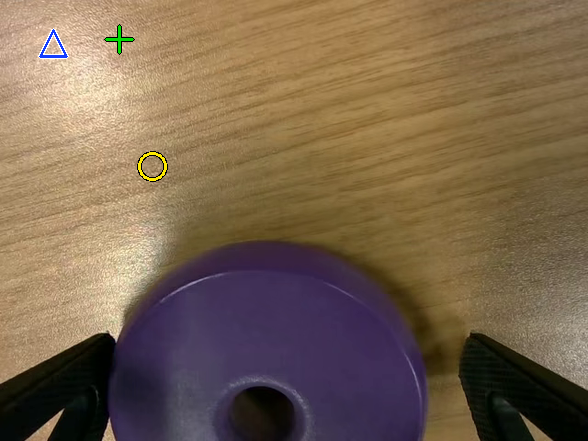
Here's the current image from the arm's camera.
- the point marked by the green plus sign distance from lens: 0.086 m
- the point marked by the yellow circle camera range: 0.092 m
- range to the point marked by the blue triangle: 0.087 m
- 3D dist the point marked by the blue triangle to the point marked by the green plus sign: 0.017 m
